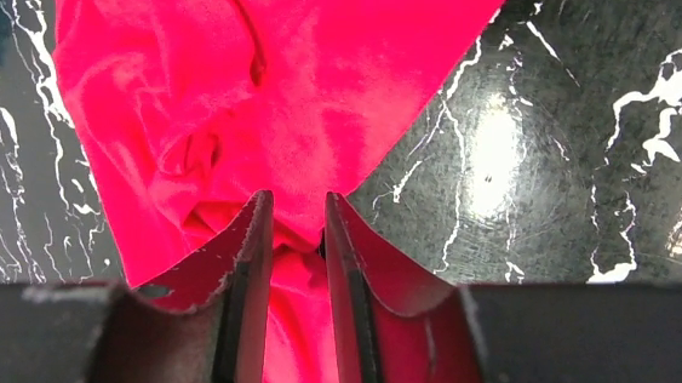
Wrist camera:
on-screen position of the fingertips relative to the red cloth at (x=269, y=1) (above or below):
below
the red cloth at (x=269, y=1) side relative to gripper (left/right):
left
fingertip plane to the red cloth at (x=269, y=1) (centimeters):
9.2
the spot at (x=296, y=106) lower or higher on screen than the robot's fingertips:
higher
